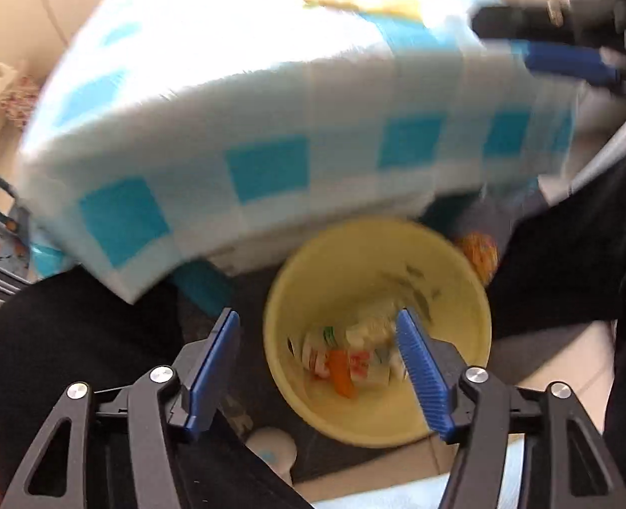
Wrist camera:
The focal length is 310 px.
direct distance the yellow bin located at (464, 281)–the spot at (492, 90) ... 19.2 cm
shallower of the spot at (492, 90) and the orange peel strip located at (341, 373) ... the spot at (492, 90)
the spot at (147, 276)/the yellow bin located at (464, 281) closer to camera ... the spot at (147, 276)
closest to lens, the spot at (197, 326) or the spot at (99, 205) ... the spot at (99, 205)
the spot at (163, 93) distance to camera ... 14.3 cm
